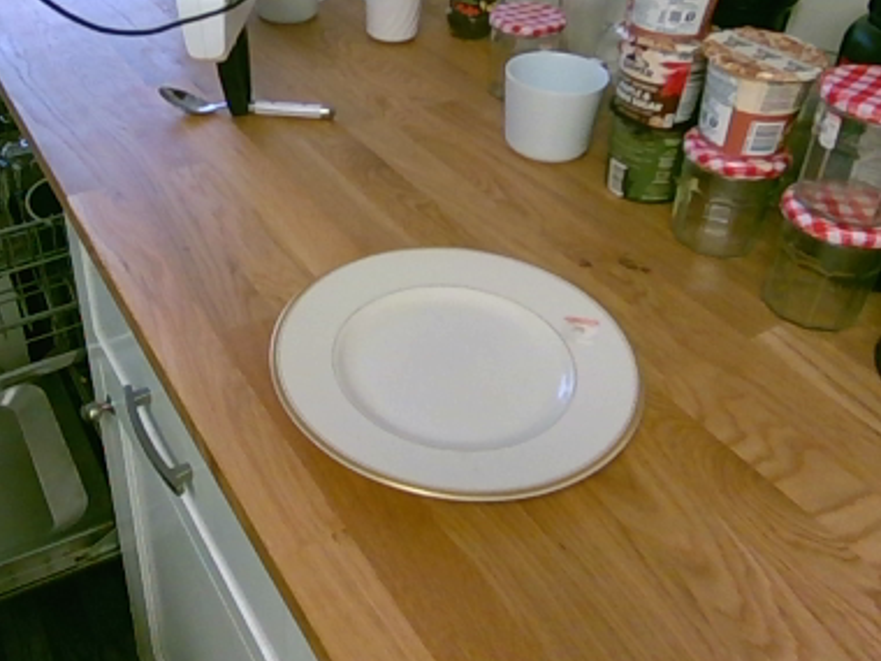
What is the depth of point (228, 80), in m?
0.934
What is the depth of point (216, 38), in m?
0.836
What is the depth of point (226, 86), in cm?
94.1
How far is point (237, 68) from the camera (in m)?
0.922
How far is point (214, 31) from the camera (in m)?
0.833
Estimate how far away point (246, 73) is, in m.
0.979
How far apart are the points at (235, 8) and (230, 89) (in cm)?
9.3
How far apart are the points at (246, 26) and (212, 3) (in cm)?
13.7
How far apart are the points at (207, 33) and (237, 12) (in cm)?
7.2
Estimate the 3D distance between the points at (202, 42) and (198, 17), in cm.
2.4
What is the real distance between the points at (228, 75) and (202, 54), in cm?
8.6
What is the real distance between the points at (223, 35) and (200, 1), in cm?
3.8
